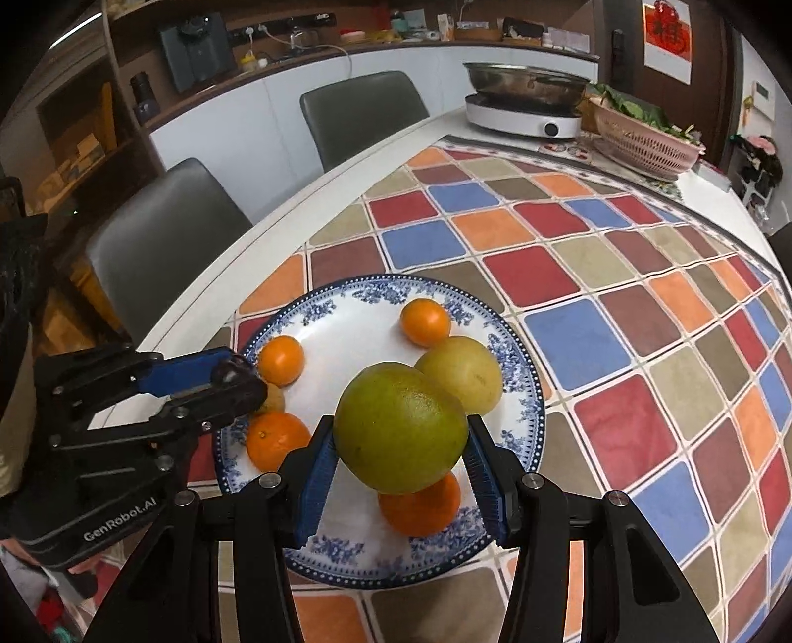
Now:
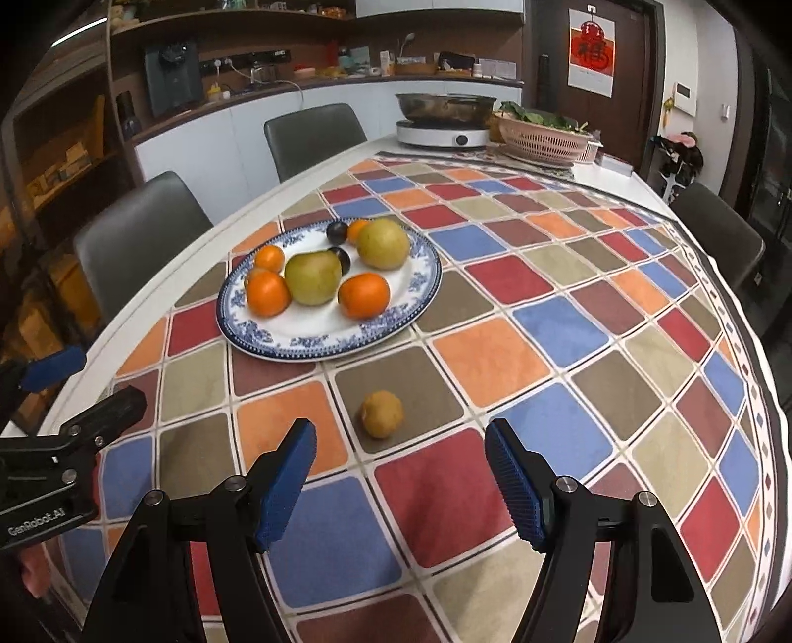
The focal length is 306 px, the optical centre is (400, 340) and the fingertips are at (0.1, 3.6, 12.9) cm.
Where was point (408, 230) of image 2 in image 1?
[495, 318]
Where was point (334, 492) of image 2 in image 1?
out of view
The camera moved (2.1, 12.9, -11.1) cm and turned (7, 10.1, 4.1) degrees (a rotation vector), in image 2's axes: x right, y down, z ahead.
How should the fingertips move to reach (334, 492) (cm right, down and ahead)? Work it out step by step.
Same point in image 1: out of view, so can't triangulate
Estimated depth ≈ 15.7 cm
Right of the camera ≈ -3.8 cm
Down from the camera ≈ 8.7 cm
From the fingertips = (right, down, depth) − fingertips = (-3.8, 8.7, 15.7) − (0.1, 3.6, 12.9) = (-3.9, 5.1, 2.8) cm
Between the fingers? no
